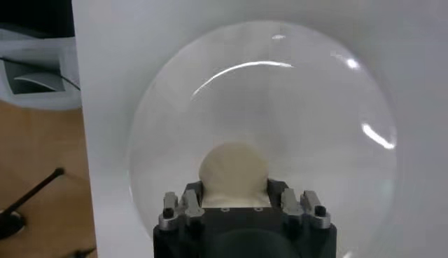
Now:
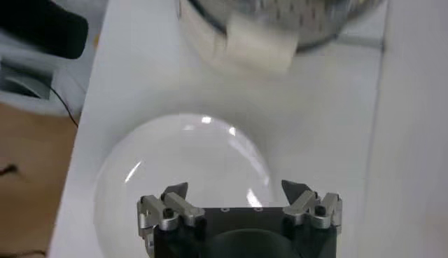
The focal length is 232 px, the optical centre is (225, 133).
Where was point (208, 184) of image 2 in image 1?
[289, 132]
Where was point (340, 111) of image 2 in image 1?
out of view
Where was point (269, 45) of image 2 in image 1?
out of view
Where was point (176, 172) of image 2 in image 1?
[237, 125]
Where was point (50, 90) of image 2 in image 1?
[62, 79]
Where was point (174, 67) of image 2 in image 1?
out of view
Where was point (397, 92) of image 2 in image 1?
out of view
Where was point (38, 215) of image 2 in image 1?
hidden
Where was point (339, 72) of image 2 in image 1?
out of view
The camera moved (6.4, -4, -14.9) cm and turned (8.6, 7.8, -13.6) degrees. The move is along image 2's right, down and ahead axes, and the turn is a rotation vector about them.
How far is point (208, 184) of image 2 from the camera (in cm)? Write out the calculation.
In image 1: (289, 132)
Lens distortion: small
Corrected for the turn = (289, 132) rotated by (-8.6, -7.8, 13.6) degrees = (251, 178)
Disparity in x = 251 - 208 = 43 px
Pixels from centre = 251 - 225 = 26 px
Depth = (focal length * move right - pixels from centre * move ahead) / disparity = (232 * 6.4 - 26 * (-14.9)) / 43 = (1484.8 - (-387.4)) / 43 = 1872.2 / 43 = 43.5 cm
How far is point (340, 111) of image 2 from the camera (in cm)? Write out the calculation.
In image 1: out of view, so can't triangulate
Depth by eye: about 50.3 cm
